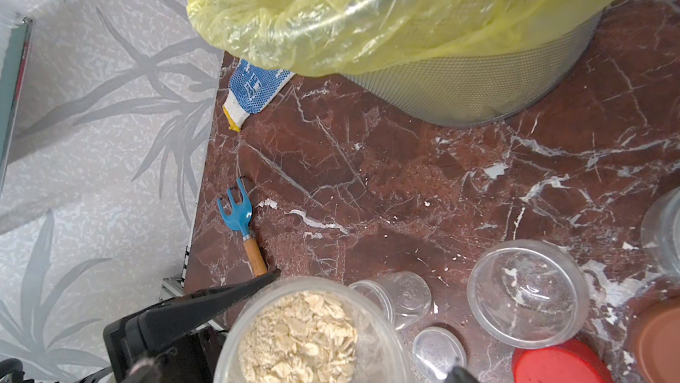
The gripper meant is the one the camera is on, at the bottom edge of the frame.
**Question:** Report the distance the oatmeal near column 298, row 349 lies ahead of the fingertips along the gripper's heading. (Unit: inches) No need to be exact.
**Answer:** 2

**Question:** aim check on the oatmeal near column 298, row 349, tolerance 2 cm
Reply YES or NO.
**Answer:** NO

